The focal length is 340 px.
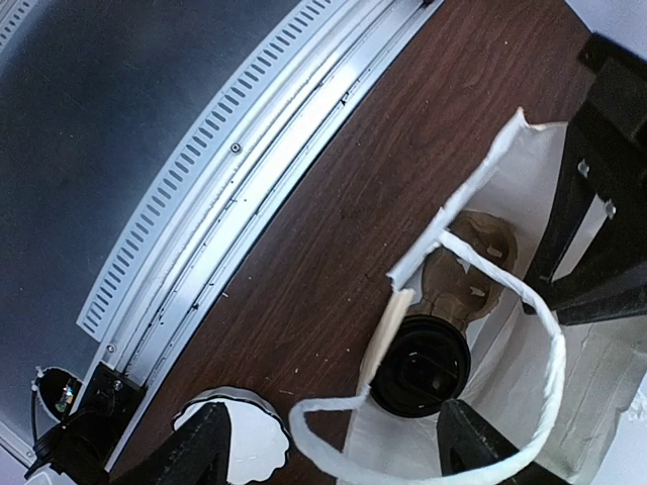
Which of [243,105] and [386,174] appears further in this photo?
[386,174]

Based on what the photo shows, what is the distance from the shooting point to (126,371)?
0.343 metres

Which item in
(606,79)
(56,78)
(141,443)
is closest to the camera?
(606,79)

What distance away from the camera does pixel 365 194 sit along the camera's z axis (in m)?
0.368

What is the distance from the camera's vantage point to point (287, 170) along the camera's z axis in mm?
352

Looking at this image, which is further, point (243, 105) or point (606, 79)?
point (243, 105)

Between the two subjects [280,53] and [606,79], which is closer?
[606,79]

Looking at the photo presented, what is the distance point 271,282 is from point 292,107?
0.188 metres

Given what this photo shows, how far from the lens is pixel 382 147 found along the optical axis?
0.366 metres

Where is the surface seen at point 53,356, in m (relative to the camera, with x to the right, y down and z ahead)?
(-0.353, 0.149, 0.323)

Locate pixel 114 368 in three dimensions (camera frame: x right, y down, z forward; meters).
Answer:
(-0.258, 0.155, 0.339)

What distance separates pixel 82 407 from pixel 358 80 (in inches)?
20.63

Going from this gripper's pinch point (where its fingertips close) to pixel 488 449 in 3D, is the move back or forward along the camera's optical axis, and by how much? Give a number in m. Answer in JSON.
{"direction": "back", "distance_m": 0.029}

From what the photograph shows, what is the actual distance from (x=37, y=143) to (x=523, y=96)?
62.6 cm

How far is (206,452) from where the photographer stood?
0.255 ft

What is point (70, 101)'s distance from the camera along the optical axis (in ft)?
0.979

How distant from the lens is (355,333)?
1.255ft

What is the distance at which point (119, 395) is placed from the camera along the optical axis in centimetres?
34.2

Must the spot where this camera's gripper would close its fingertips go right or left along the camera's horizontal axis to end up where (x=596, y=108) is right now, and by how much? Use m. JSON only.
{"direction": "right", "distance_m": 0.086}

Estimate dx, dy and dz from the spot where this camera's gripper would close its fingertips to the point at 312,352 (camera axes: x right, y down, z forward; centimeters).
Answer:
(-2.0, 7.3, 28.5)

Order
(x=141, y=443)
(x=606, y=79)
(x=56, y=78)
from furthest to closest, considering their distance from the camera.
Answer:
(x=141, y=443) → (x=56, y=78) → (x=606, y=79)

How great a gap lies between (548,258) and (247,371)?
0.339m

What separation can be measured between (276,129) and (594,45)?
310 mm

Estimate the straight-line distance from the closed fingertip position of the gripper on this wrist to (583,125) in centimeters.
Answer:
12.9

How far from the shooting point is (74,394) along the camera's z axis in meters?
0.333

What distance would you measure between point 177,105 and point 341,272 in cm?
25.5

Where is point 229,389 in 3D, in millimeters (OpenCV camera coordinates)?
(-111, 169, 352)
